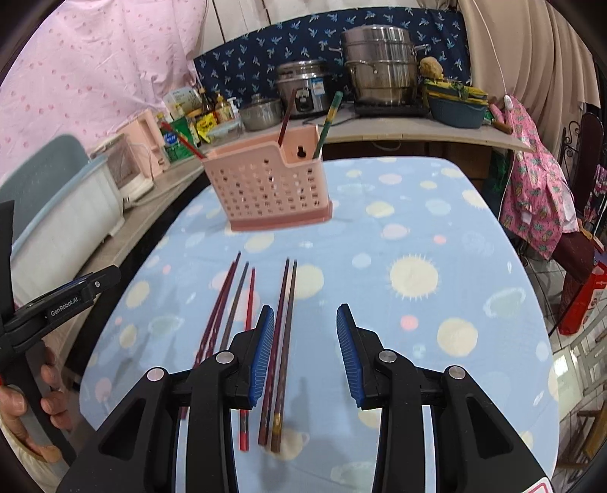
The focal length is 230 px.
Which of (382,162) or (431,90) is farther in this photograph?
(431,90)

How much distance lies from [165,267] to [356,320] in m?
0.354

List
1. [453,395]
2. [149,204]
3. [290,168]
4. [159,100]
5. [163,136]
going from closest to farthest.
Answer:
[453,395], [290,168], [149,204], [163,136], [159,100]

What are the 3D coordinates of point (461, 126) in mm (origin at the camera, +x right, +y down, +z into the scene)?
(520, -428, 564)

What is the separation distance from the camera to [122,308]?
0.334 meters

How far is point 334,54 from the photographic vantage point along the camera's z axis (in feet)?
2.678

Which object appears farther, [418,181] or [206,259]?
[418,181]

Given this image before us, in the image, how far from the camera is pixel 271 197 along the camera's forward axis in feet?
1.167

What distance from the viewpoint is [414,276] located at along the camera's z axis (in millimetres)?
263

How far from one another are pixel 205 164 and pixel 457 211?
0.415 m

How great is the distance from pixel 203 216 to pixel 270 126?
23.23 inches

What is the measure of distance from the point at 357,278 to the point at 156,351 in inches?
11.46

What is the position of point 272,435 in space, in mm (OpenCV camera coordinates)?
(-30, 167, 168)

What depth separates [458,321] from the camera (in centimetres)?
20.6

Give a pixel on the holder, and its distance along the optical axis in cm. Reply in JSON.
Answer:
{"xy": [266, 190], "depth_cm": 34.7}

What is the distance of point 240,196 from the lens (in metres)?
0.361

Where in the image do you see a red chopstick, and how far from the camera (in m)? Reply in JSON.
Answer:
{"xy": [250, 296], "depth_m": 0.296}

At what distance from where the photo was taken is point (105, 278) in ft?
0.518

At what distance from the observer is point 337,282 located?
28.4 centimetres
